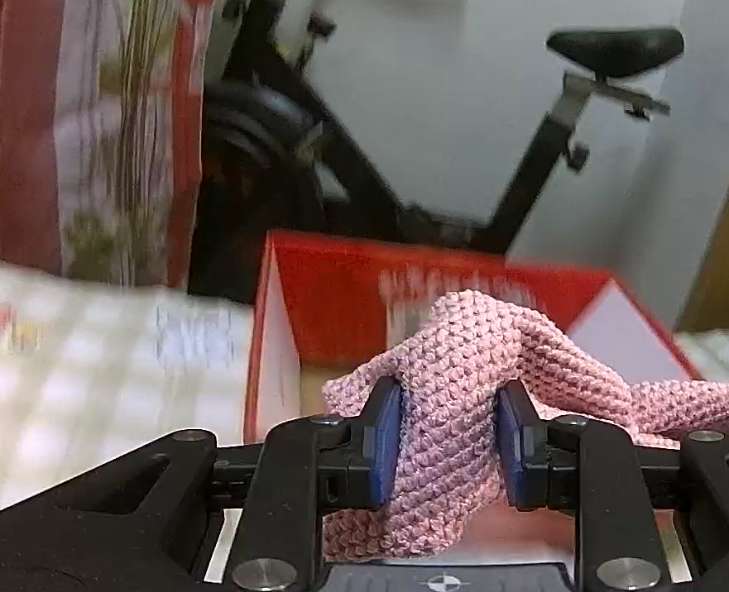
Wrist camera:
Q1. Tell me how much more distant point (102, 174) is than point (669, 369).
A: 40cm
B: 21cm
C: 77cm
D: 148cm
A1. A

Q2. Estimate the camera's range to point (18, 16).
A: 14cm
B: 28cm
C: 54cm
A2. C

Q3. Point (552, 374) and point (5, 235): which is further from the camera?
A: point (5, 235)
B: point (552, 374)
A3. A

Q4. how far is point (669, 369) from point (18, 16) in real life
A: 252cm
B: 38cm
C: 134cm
D: 71cm
A4. D

Q5. From the camera, how far is point (67, 70)?
A: 125cm
B: 67cm
A5. B

